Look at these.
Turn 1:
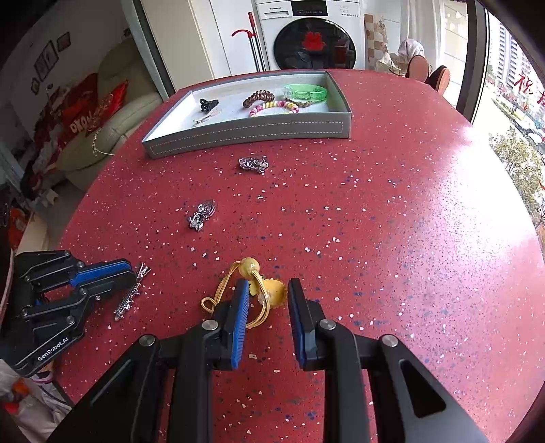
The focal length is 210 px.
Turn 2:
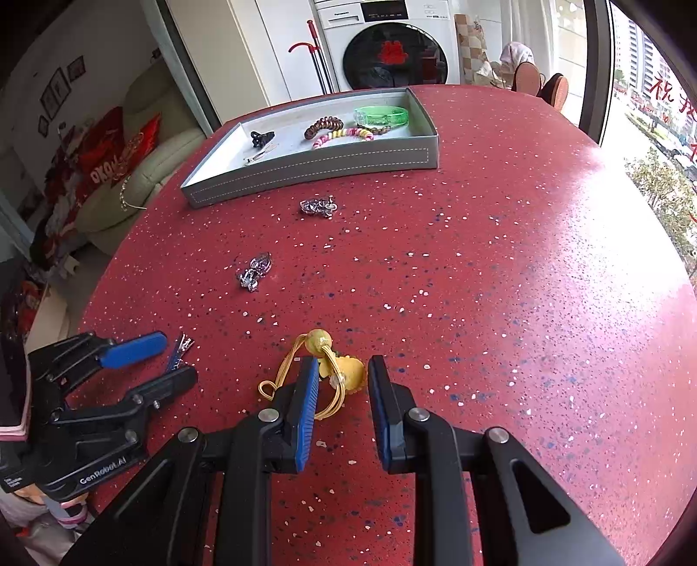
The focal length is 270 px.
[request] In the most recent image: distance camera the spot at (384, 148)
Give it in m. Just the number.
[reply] 0.217
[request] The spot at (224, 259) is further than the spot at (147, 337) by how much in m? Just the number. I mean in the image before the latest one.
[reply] 0.101
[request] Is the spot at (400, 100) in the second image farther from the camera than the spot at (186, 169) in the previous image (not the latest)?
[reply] Yep
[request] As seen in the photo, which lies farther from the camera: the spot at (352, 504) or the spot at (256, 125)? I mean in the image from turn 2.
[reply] spot at (256, 125)
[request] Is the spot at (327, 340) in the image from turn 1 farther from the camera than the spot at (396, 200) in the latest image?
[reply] Nope
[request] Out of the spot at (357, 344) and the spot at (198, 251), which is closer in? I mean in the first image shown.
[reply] spot at (357, 344)
